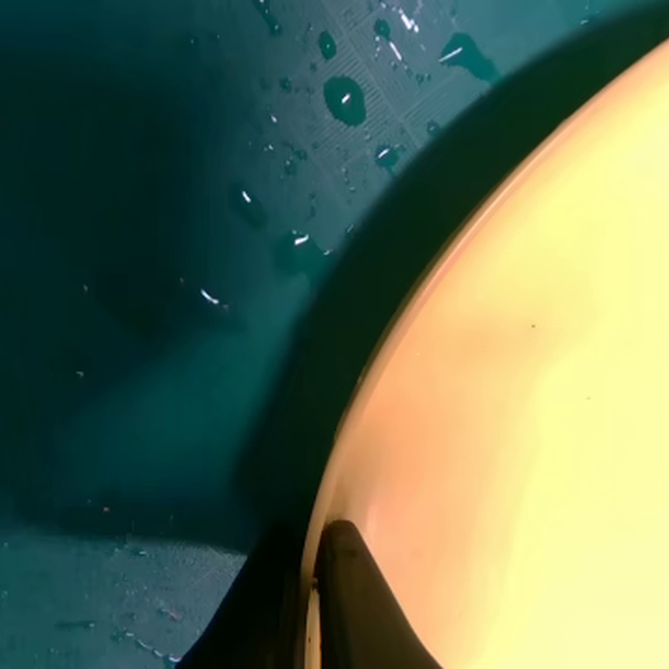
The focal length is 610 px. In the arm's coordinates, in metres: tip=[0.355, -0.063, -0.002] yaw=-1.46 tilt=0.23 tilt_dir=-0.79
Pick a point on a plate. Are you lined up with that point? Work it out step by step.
Plate: pixel (642, 374)
Going straight down, the gripper lands at: (299, 530)
Offset right in the picture ≈ 0.060 m
Offset up in the picture ≈ 0.024 m
Picture right, in the arm's axes = (cos(yaw), sin(yaw)) = (cos(-1.46), sin(-1.46)) = (0.111, -0.994)
Picture up, in the arm's axes = (-sin(yaw), cos(yaw)) = (0.994, 0.111)
Move = offset right · picture right + offset up · picture up = 0.060 · (0.111, -0.994) + 0.024 · (0.994, 0.111) = (0.031, -0.057) m
Target = tip + move = (0.355, -0.063) + (0.031, -0.057) = (0.386, -0.120) m
Length of the move = √(0.031² + (-0.057)²) = 0.065 m
Lined up (within 0.02 m)? 0.065 ≥ 0.02, so no
